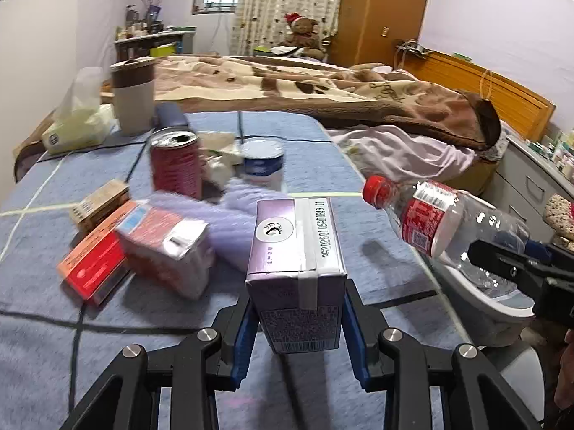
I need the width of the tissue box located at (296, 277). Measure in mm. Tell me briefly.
About 35 mm, judging by the image.

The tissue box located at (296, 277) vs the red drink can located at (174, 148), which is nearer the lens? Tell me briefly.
Looks like the tissue box.

